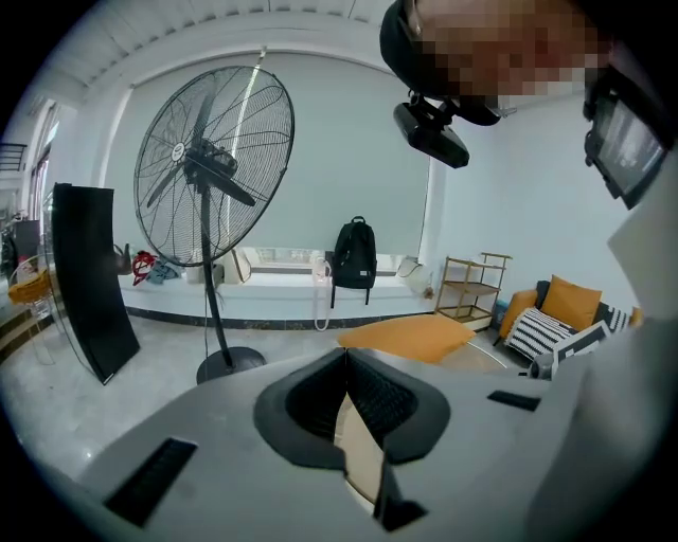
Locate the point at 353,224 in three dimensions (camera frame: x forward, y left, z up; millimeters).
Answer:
(1124, -81, 330)

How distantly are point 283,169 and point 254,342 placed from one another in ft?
3.432

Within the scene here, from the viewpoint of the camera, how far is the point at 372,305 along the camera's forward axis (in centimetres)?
123.3

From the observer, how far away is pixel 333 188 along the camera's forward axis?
112.0cm

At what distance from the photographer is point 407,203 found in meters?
1.288

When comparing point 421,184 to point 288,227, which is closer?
point 288,227

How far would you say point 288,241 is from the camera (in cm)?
114.5

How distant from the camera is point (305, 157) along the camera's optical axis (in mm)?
1012

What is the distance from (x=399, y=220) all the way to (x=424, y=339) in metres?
1.178

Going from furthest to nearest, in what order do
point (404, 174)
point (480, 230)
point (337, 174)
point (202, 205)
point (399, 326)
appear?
point (480, 230) → point (404, 174) → point (337, 174) → point (202, 205) → point (399, 326)

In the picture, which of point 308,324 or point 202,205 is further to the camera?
point 308,324

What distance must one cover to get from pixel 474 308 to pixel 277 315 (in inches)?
76.21

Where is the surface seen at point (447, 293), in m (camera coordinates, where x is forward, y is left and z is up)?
(1.331, -0.984, -0.216)

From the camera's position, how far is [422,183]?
4.174ft

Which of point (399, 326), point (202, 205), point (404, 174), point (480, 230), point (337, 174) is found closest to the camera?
point (399, 326)

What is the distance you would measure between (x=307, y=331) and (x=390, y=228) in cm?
107.6

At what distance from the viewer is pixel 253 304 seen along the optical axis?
1.025 metres

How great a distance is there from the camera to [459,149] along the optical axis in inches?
5.40

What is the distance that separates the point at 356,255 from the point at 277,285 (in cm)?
59.0

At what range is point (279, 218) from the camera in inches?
42.79

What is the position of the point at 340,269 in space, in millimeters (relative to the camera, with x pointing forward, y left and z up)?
(1125, 10, 9)

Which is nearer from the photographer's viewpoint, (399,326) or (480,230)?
(399,326)

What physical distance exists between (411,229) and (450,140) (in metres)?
1.344
